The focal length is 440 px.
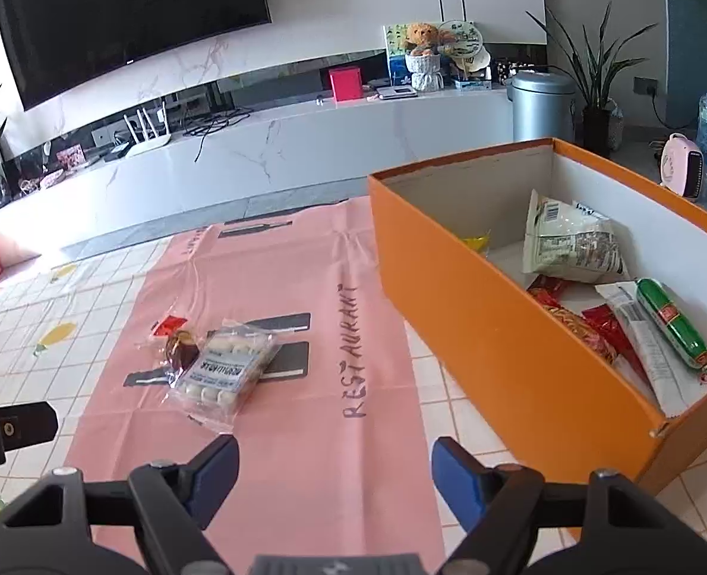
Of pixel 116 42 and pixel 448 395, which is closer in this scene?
pixel 448 395

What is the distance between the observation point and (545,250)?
365 millimetres

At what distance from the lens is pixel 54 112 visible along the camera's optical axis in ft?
5.410

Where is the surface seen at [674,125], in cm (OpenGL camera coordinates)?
(176.8, 95.4, -187.6)

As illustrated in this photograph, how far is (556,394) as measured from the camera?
0.196 metres

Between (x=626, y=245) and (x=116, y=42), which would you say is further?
(x=116, y=42)

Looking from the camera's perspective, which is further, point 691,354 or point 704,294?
point 704,294

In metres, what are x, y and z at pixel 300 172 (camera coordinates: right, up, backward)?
(-0.205, 0.461, -1.729)

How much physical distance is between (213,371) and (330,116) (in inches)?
57.98

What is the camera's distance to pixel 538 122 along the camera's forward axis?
1.459 meters

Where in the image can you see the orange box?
(510,342)

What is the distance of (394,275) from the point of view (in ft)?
1.224

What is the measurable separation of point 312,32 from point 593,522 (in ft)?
6.331

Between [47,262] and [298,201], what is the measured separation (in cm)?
120.2

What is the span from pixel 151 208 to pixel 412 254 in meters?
1.700

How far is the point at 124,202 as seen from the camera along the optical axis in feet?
5.589

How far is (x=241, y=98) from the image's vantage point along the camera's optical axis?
181.6 cm

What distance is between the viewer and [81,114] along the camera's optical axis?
1.690 m
